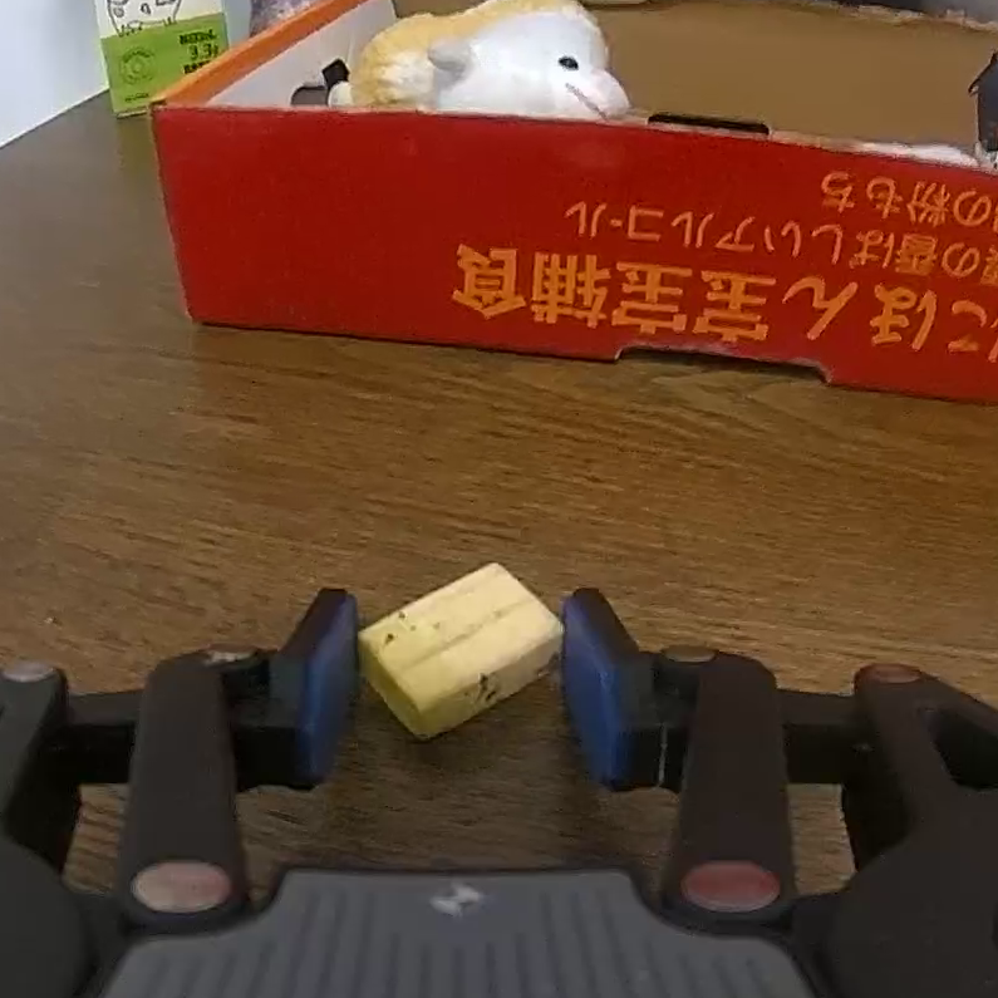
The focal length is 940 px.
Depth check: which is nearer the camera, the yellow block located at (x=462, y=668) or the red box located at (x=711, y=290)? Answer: The yellow block
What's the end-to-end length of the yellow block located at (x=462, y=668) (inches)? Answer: 1.3 inches
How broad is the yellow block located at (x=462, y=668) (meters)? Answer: 0.022 meters
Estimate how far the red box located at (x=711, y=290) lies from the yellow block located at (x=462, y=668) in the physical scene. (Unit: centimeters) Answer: 13.2 centimeters
